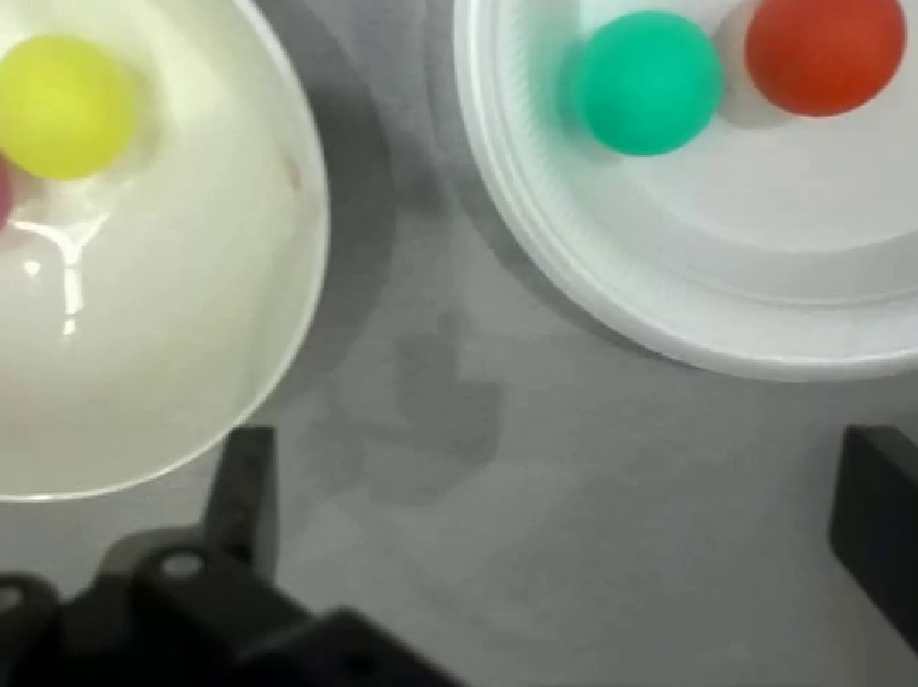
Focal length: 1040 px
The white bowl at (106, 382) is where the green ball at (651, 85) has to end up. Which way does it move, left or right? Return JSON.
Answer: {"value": "left"}
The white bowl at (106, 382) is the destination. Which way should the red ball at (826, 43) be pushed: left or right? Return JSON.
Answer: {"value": "left"}
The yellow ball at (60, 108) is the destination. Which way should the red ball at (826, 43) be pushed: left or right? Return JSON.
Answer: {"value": "left"}
